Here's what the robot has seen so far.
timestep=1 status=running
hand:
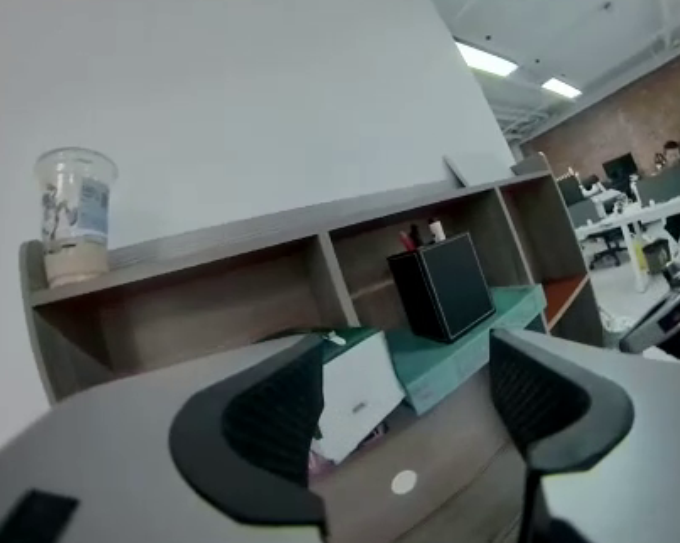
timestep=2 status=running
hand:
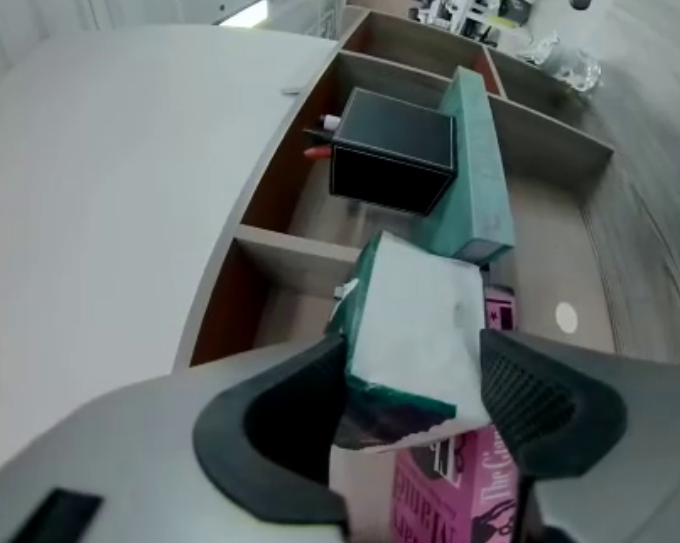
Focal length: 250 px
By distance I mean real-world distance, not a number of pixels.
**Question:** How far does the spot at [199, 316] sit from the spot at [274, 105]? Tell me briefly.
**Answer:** Around 40.8 centimeters.

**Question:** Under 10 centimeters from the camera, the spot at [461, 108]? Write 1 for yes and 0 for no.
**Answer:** 0

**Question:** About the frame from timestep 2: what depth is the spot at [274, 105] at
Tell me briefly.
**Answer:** Around 41.4 centimeters.

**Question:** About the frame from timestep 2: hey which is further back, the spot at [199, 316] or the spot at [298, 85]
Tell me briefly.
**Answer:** The spot at [298, 85] is further.

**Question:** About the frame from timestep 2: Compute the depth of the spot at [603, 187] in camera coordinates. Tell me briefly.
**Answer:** It's roughly 30.2 centimeters from the lens.

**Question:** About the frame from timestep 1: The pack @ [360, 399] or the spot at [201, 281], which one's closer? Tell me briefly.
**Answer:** the pack @ [360, 399]

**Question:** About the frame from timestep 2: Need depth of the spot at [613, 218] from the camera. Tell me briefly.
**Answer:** Maybe 28.4 centimeters.

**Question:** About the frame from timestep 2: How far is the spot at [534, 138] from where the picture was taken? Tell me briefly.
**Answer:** The spot at [534, 138] sits about 31.3 centimeters away.

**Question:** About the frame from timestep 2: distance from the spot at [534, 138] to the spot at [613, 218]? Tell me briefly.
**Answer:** Roughly 21.9 centimeters.

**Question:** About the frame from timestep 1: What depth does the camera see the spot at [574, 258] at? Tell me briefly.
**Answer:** That's 44.4 centimeters.

